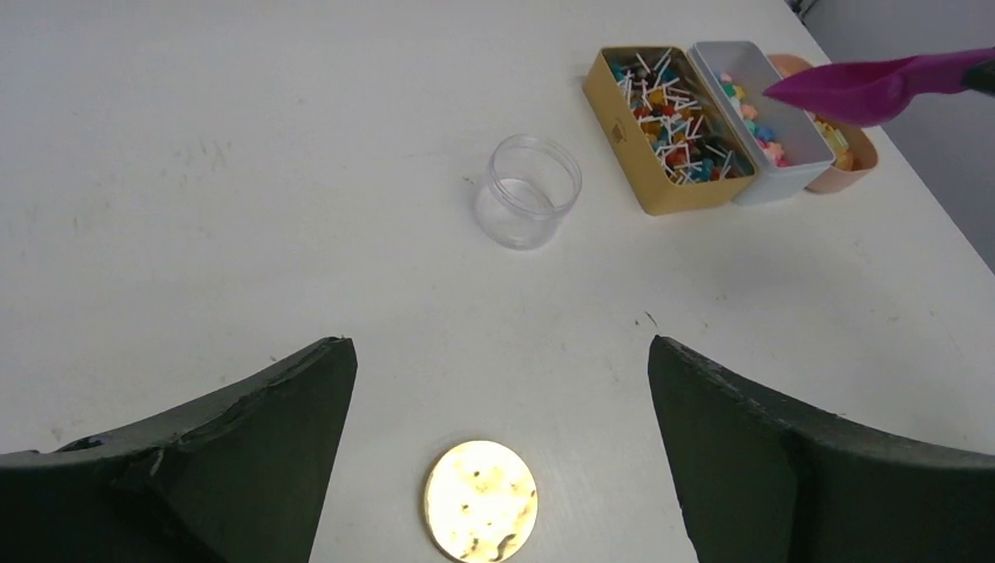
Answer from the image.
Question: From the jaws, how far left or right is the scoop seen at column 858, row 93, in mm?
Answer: 267 millimetres right

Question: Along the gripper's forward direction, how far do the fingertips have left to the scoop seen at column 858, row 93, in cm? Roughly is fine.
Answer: 27 centimetres

